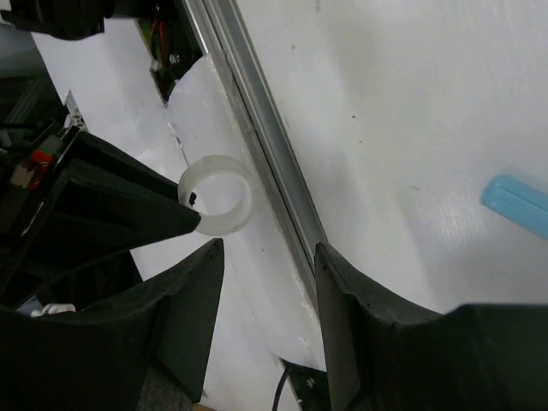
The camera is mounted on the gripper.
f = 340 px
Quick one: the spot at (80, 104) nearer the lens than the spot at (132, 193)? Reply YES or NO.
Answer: NO
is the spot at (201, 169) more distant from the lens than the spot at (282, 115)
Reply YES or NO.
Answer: NO
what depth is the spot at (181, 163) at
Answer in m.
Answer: 0.505 meters
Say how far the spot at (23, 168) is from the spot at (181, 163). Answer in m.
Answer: 0.359 meters
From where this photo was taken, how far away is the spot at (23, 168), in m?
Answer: 0.150 meters
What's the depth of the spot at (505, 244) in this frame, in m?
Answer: 0.229 meters
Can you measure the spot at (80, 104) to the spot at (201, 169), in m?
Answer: 0.685 meters
